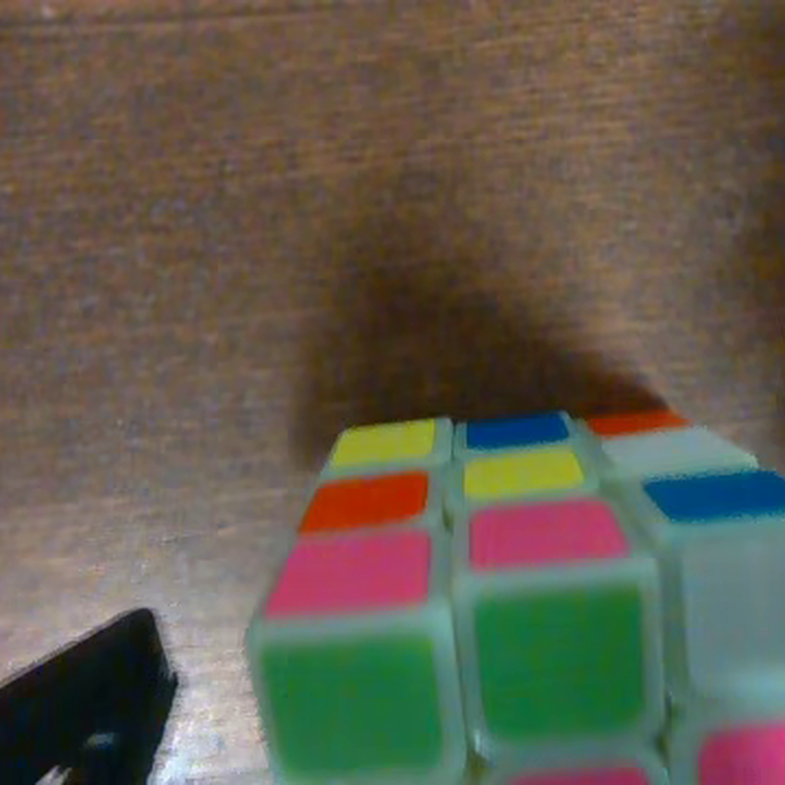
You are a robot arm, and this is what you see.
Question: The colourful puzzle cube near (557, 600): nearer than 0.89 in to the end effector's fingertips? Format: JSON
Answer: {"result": false}

